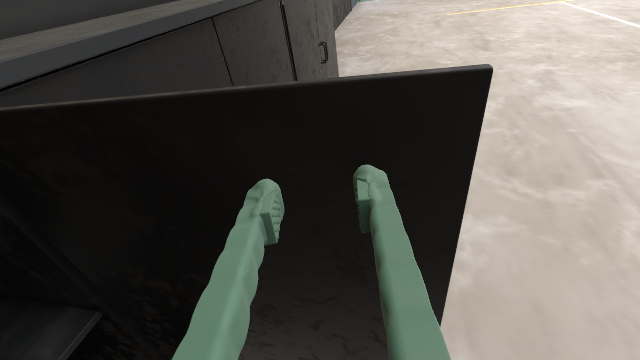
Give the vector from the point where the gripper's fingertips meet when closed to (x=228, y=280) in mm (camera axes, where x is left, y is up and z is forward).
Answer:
(29, -25, -77)

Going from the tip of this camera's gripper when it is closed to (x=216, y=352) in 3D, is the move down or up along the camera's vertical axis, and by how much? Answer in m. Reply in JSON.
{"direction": "down", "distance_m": 0.033}

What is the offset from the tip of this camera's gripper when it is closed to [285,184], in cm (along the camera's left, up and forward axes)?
(3.6, 0.3, 14.2)

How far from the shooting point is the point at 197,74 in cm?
78.7

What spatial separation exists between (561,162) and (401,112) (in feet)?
5.340

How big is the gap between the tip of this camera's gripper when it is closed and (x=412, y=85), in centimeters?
12.6

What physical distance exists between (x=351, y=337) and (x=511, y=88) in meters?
2.385

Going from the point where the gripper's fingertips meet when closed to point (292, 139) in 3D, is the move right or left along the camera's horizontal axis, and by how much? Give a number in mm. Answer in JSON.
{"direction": "left", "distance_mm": 25}

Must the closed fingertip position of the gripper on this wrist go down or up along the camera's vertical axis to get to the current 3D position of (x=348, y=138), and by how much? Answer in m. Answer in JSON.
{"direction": "up", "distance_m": 0.046}

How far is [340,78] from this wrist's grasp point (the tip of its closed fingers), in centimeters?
11.7

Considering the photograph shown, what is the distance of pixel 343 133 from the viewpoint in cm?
26.8

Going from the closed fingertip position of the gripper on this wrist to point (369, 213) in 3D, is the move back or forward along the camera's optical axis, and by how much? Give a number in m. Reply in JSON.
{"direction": "back", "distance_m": 0.037}

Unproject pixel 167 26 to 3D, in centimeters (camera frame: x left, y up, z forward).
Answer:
(34.4, 34.6, 66.0)

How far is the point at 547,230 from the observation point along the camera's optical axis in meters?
1.125

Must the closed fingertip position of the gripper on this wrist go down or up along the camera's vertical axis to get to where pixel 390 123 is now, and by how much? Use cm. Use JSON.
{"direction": "up", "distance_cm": 5.7}

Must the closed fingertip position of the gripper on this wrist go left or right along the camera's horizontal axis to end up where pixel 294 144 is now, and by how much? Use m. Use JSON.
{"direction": "left", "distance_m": 0.023}

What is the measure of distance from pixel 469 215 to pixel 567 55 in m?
2.400

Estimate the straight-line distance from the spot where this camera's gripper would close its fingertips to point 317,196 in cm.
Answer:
14.6

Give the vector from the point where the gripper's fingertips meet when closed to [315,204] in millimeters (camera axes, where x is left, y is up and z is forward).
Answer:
(4, -19, 153)

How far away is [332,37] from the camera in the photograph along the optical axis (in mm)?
2418
